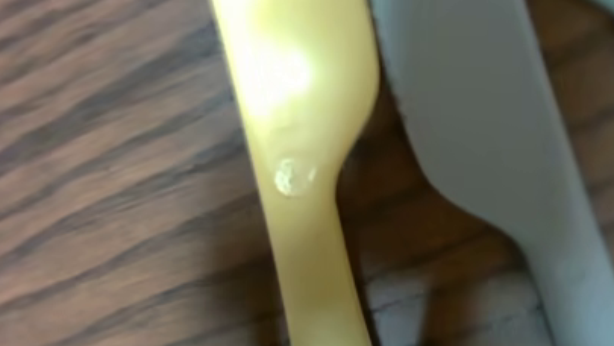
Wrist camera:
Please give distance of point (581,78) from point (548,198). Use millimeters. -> 20
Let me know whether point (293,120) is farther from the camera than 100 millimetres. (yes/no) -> no
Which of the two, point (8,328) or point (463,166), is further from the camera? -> point (8,328)
